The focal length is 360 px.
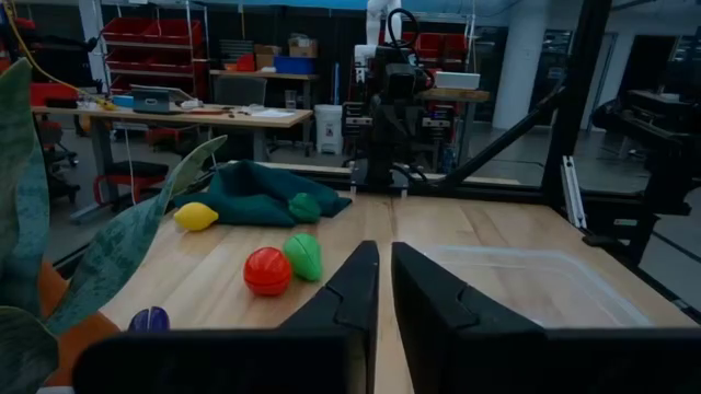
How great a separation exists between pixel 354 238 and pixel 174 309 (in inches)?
10.52

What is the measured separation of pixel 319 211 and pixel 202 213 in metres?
0.186

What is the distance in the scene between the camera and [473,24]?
454.4 centimetres

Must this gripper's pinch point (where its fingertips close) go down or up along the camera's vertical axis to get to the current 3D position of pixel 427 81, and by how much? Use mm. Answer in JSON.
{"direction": "up", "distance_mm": 224}

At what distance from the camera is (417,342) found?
78 mm

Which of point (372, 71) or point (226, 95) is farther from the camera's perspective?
point (226, 95)

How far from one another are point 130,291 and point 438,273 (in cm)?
42.5

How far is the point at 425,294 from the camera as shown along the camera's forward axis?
0.233 feet

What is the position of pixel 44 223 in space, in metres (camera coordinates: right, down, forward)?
(-0.155, 0.012, 0.176)

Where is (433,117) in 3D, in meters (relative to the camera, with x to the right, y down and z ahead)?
(0.137, -0.141, 0.601)

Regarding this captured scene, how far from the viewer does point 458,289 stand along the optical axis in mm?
73

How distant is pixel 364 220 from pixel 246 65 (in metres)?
5.846

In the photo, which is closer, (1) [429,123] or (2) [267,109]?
(1) [429,123]

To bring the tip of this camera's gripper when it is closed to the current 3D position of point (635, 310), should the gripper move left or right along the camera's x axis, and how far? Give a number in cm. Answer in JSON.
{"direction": "right", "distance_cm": 31.6}

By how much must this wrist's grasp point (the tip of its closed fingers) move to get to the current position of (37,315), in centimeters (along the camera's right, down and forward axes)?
(-15.4, 3.4, 5.1)

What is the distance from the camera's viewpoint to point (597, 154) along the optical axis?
4559mm

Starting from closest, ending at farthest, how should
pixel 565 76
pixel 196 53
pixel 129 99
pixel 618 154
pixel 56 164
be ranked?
pixel 565 76
pixel 129 99
pixel 56 164
pixel 618 154
pixel 196 53

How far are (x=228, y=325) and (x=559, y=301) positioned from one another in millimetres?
373

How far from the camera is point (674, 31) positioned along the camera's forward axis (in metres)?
4.694

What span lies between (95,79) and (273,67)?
9.541 feet

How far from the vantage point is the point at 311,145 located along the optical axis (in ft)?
17.510

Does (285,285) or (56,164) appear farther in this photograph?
(56,164)

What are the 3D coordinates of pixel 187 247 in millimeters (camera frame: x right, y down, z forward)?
(-234, 67, 500)

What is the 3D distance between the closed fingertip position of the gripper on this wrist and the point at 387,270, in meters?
0.365

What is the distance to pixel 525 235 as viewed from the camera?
0.608 metres

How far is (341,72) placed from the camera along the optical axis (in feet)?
18.836

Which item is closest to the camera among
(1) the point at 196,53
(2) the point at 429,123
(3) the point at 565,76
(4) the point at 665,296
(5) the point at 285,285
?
(5) the point at 285,285
